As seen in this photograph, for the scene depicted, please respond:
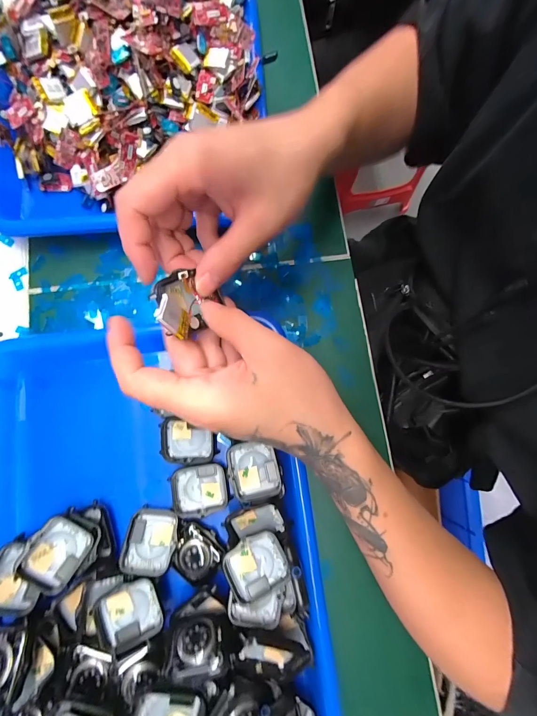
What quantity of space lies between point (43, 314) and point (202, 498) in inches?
8.49

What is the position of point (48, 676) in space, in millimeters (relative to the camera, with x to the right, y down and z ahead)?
(-149, 215, 218)

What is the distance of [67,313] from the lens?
28.9cm

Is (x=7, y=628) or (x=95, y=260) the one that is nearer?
(x=7, y=628)

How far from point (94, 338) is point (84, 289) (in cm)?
6.2

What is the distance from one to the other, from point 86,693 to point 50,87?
17.90 inches

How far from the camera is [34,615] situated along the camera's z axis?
230mm

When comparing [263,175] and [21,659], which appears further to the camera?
[21,659]

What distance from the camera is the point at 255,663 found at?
224 mm

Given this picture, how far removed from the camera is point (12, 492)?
25.0cm

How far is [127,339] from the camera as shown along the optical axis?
0.185 metres

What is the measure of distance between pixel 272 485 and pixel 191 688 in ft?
0.427

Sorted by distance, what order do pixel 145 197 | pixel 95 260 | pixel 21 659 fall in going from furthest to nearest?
pixel 95 260 → pixel 21 659 → pixel 145 197

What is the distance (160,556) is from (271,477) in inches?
3.95

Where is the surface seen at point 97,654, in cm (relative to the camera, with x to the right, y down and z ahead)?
(-11.8, 20.4, 22.2)

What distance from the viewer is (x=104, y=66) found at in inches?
10.21

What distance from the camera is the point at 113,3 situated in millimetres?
248

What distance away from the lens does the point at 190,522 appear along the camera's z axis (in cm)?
25.5

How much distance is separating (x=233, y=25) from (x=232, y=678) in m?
0.504

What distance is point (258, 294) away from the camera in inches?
11.76

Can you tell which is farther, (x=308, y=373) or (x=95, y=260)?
(x=95, y=260)

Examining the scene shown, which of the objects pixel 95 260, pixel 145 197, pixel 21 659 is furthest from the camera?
pixel 95 260

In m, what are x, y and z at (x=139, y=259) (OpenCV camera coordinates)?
(-0.074, -0.057, 0.185)
